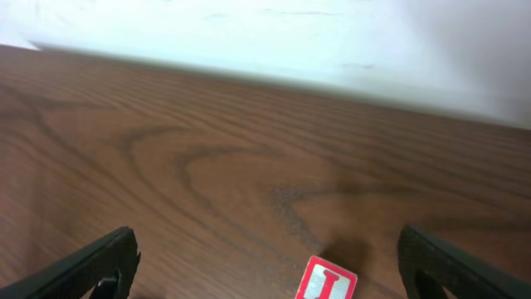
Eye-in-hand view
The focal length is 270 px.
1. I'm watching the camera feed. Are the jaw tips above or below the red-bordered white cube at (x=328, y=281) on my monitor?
above
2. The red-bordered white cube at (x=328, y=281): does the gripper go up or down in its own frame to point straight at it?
down
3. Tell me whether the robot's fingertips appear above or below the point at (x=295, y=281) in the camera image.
above
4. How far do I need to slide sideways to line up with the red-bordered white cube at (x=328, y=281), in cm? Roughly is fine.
4 centimeters right
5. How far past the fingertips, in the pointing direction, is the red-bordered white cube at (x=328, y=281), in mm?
43 millimeters
